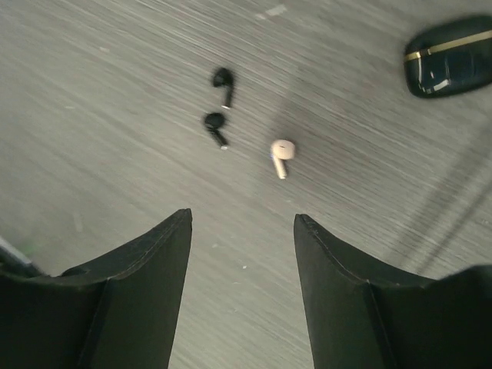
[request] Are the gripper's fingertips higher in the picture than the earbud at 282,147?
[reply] no
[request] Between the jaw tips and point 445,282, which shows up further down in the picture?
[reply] point 445,282
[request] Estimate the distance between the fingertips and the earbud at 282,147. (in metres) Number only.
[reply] 0.102
